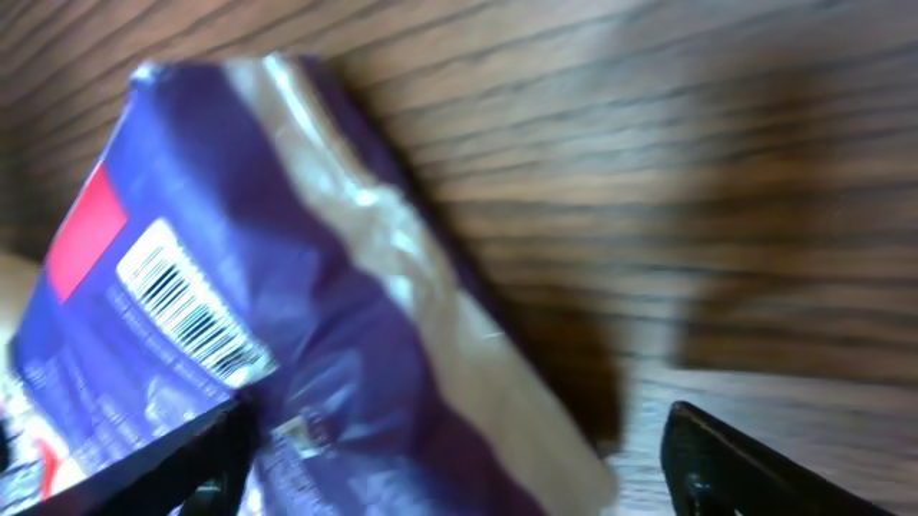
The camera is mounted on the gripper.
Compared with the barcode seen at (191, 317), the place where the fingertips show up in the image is lower.
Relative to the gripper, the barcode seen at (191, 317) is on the left.
